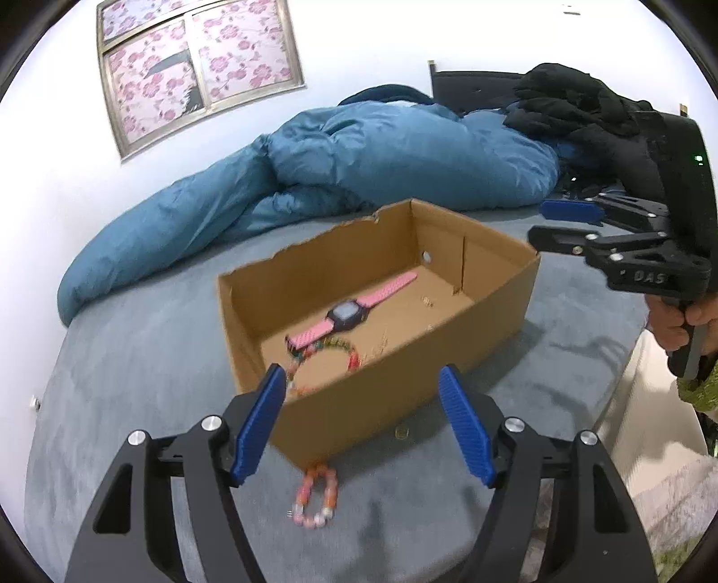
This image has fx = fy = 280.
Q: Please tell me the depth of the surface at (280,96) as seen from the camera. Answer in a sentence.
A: The depth is 145.6 centimetres.
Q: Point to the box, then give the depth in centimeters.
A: (330,347), 33.7 centimetres
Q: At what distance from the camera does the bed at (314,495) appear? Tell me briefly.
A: Depth: 19.6 centimetres.
